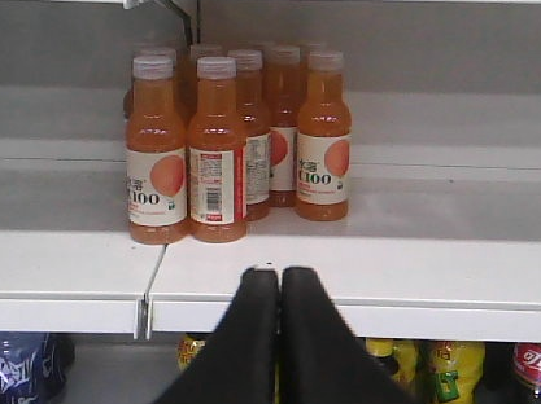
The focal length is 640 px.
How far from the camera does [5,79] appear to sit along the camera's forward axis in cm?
86.8

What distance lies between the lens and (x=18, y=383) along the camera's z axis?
2.623 ft

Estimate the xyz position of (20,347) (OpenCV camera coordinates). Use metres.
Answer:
(-0.297, 0.173, 0.787)

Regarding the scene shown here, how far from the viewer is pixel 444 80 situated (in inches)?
33.95

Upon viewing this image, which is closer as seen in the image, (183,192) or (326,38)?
(183,192)

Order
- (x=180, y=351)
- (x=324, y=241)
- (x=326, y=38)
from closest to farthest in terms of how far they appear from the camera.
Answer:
(x=324, y=241) → (x=180, y=351) → (x=326, y=38)

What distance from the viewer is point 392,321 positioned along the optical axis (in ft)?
1.944

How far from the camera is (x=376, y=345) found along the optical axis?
70.3 cm

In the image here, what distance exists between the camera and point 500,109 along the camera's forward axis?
2.865ft

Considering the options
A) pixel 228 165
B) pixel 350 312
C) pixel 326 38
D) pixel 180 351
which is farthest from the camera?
pixel 326 38

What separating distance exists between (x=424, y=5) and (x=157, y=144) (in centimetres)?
41.2

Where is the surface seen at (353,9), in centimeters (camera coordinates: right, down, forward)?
(10.8, -25.2, 82.5)

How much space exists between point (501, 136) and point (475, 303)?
36.9 cm

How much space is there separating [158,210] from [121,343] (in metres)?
0.420

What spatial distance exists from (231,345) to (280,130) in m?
0.674

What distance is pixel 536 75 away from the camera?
85.5 centimetres

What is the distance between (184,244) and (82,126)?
29.8cm

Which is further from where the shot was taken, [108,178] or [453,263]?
[108,178]

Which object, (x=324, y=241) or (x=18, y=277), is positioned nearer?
(x=18, y=277)

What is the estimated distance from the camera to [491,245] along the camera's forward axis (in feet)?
2.319

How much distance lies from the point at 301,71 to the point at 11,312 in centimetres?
40.5

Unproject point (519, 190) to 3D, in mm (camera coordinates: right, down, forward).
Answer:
(334, -15, 864)

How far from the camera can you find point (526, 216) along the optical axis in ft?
2.575
